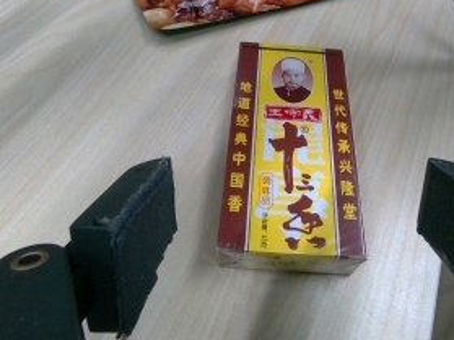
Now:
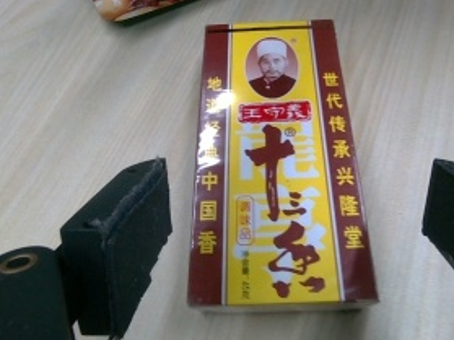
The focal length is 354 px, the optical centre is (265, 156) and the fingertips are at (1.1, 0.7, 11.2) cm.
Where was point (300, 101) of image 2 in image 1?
[313, 108]
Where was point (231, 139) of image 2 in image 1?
[258, 129]
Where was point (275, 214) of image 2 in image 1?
[290, 188]
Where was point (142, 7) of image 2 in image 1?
[183, 21]
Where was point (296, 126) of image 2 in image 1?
[310, 125]
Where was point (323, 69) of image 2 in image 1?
[332, 86]
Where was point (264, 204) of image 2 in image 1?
[281, 180]
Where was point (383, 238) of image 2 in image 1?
[371, 222]
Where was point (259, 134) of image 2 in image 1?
[280, 128]
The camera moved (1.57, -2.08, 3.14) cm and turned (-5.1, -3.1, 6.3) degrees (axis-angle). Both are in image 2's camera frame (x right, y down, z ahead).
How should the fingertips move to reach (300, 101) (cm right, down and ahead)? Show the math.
Match in image 1: (313, 108)
Lens distortion: small
Corrected for the turn = (313, 108) rotated by (5.1, 3.1, -6.3) degrees = (326, 69)
Parallax in y = 69 - 101 = -32 px
Pixels from centre = 69 - 156 = -87 px
Depth = (focal length * move down - pixels from centre * move ahead) / parallax = (354 * (-2.08) - (-87) * 3.14) / (-32) = (-736.32 - (-273.18)) / (-32) = -463.14 / (-32) = 14.5 cm
Right of the camera = (x - centre x) * depth / focal length = (300 - 265) * 14.5 / 354 = 1.4 cm
Down from the camera = (y - centre y) * depth / focal length = (101 - 156) * 14.5 / 354 = -2.3 cm
Offset = (right, down, depth) - fingertips = (1.4, -2.3, 14.5) - (1.1, 0.7, 11.2) = (0.3, -3.0, 3.3) cm
Between the fingers? no
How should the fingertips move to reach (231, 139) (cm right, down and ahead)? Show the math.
Match in image 1: (258, 129)
Lens distortion: small
Corrected for the turn = (258, 129) rotated by (5.1, 3.1, -6.3) degrees = (272, 97)
Parallax in y = 97 - 139 = -42 px
Pixels from centre = 97 - 156 = -59 px
Depth = (focal length * move down - pixels from centre * move ahead) / parallax = (354 * (-2.08) - (-59) * 3.14) / (-42) = (-736.32 - (-185.26)) / (-42) = -551.06 / (-42) = 13.1 cm
Right of the camera = (x - centre x) * depth / focal length = (231 - 265) * 13.1 / 354 = -1.3 cm
Down from the camera = (y - centre y) * depth / focal length = (139 - 156) * 13.1 / 354 = -0.6 cm
Offset = (right, down, depth) - fingertips = (-1.3, -0.6, 13.1) - (1.1, 0.7, 11.2) = (-2.4, -1.3, 1.9) cm
Between the fingers? no
